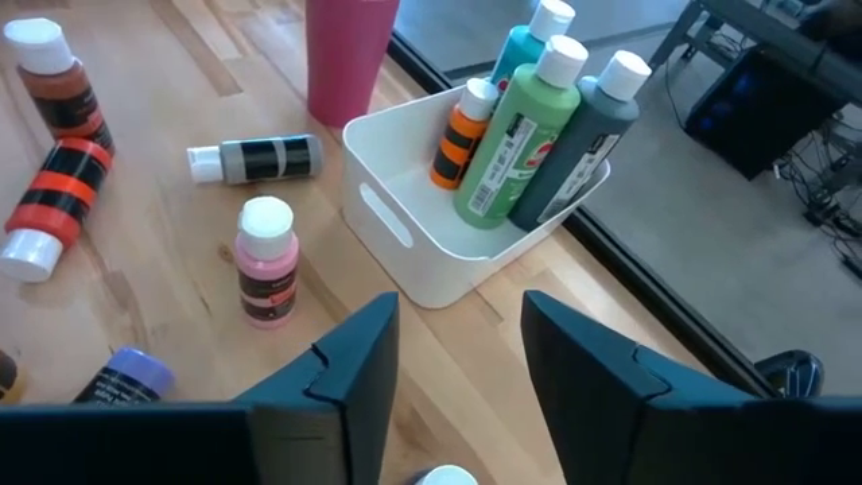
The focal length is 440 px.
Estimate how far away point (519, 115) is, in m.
0.301
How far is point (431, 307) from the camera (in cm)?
33.0
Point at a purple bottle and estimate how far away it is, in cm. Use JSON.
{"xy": [132, 379], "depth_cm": 22.2}
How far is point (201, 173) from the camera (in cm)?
32.5
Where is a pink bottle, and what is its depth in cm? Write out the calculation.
Pixel: (267, 243)
Opposite edges: (236, 260), (295, 264)
Size in the image = √((295 - 236)² + (264 - 260)²) = 59 px
Physical size ≈ 3.1 cm
Depth = focal length × physical size / size in the image = 440 × 3.1 / 59 = 23.1 cm
